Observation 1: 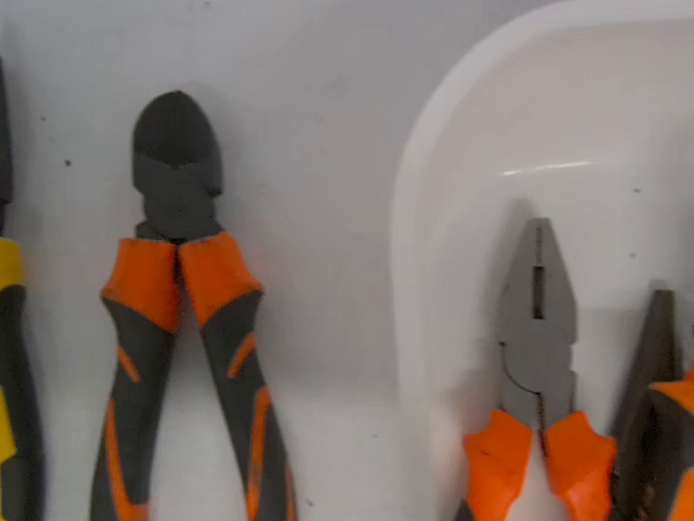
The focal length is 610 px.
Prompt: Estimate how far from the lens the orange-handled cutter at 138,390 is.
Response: The depth is 0.167 m.

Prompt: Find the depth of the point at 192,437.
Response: About 0.182 m.

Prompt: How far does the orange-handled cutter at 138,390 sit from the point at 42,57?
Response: It's about 0.095 m.

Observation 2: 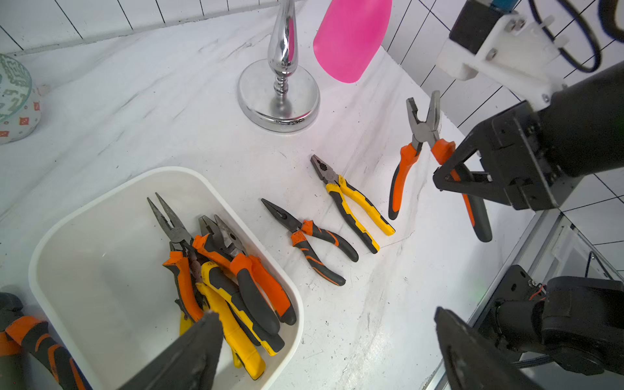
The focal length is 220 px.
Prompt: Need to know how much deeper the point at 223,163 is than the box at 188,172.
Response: About 0.079 m.

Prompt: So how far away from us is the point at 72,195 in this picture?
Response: I'd estimate 0.270 m.

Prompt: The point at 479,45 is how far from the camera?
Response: Its depth is about 0.149 m.

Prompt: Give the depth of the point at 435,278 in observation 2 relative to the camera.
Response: Roughly 0.347 m.

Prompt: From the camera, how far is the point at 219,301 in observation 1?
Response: Approximately 0.171 m.

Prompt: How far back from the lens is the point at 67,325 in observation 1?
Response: Estimated at 0.185 m.

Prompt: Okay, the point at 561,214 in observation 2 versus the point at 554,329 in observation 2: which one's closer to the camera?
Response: The point at 554,329 in observation 2 is closest.

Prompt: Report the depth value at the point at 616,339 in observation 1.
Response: It's roughly 0.187 m from the lens.

